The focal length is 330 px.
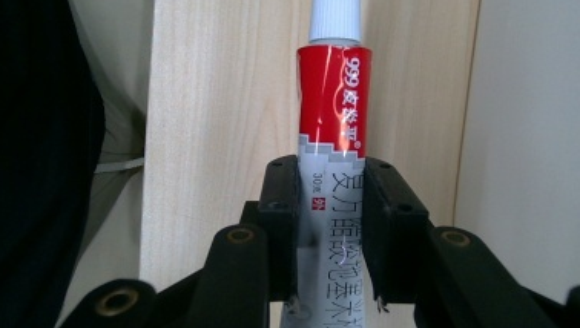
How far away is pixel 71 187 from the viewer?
0.817 ft

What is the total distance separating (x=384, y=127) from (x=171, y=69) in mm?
129

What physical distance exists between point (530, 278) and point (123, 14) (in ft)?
1.037

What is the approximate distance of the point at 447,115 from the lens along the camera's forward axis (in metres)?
0.201

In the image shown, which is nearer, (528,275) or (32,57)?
(528,275)

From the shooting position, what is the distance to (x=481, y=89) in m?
0.190

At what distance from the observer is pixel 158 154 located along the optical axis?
0.192 m

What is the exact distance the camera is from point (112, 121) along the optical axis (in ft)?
0.932

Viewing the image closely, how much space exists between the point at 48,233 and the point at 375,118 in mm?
247

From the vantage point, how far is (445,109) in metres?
0.201

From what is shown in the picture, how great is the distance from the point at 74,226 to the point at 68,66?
12.0 centimetres

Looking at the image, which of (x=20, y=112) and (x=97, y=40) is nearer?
(x=20, y=112)

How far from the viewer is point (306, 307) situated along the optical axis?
0.082m

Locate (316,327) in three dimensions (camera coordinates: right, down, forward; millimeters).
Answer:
(7, 40, 82)

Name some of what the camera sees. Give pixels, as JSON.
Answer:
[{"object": "white ribbed cap", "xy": [335, 9]}]

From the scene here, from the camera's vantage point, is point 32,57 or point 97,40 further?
point 97,40

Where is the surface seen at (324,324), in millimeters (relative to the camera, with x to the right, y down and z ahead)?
(8, 39, 82)

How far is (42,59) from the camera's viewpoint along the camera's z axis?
23.0 cm
